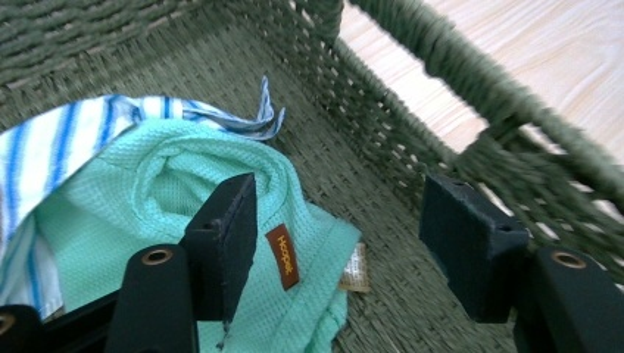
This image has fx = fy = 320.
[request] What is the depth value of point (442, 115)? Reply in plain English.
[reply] Estimated at 23.0cm.
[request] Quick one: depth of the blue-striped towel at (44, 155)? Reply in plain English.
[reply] The blue-striped towel at (44, 155) sits about 12.5cm away.
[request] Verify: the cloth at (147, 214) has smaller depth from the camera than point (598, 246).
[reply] Nope.
